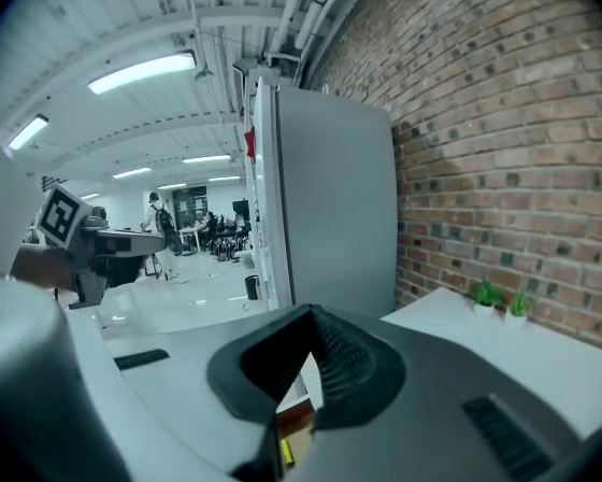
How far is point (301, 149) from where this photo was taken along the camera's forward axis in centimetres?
45.6

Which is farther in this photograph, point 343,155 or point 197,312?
point 197,312

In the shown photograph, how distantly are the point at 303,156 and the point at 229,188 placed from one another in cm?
385.0

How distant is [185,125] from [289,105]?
3023 mm

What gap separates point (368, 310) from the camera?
2.166 ft

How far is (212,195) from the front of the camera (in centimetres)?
364.5

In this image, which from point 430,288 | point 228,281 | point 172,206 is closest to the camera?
point 430,288

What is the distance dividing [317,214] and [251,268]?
280.9 centimetres

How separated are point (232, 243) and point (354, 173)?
380.9 cm

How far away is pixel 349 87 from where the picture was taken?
776 millimetres

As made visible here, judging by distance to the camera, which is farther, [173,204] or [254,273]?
[173,204]

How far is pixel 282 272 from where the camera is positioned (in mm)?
500

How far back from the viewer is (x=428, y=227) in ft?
1.793

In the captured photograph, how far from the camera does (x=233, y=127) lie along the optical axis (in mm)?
2703

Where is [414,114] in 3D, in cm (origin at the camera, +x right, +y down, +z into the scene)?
(46.3, -51.7, 46.6)

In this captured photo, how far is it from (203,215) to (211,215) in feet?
0.765

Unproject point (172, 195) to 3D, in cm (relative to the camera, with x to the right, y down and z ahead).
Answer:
(-324.5, -108.9, 343.5)

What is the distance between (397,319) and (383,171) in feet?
1.747

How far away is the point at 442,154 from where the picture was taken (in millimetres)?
417

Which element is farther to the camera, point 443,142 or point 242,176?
point 242,176

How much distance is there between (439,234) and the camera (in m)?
0.503

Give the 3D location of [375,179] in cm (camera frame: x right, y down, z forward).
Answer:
(28.4, -23.4, 55.6)

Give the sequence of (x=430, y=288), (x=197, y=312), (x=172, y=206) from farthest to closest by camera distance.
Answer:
(x=172, y=206) > (x=197, y=312) > (x=430, y=288)
